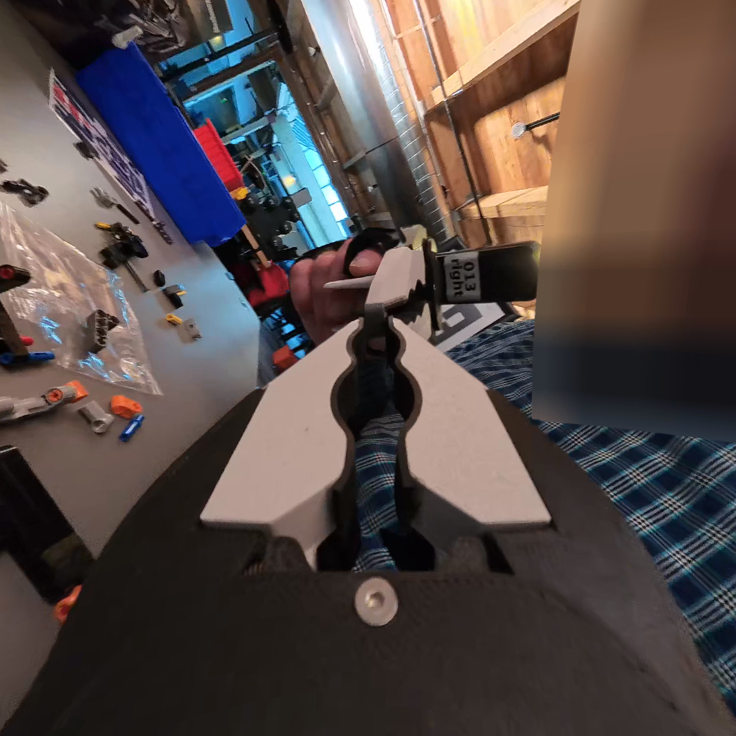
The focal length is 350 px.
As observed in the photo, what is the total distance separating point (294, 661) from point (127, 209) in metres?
0.516

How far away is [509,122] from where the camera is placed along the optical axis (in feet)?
10.878

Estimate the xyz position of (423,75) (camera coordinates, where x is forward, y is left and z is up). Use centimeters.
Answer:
(373.6, -61.6, 323.3)

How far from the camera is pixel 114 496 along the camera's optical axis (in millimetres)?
173

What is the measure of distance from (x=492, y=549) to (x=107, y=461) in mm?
193

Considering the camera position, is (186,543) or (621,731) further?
(186,543)

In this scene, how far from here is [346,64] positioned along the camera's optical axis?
3690 mm

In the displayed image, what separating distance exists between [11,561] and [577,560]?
0.165 m

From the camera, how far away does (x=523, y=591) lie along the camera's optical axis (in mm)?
51

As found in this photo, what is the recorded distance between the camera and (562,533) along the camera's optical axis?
2.42 inches

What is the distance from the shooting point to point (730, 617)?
0.510 feet

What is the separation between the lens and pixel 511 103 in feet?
10.420

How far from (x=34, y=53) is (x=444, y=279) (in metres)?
0.554

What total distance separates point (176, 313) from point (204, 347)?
48mm

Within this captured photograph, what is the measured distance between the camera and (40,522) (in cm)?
12.7

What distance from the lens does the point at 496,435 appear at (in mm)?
80

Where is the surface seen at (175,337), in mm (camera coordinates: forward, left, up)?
(344, 185, 31)

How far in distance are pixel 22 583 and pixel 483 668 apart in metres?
0.150

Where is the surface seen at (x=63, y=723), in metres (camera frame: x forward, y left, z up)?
(0.042, 0.034, -0.039)
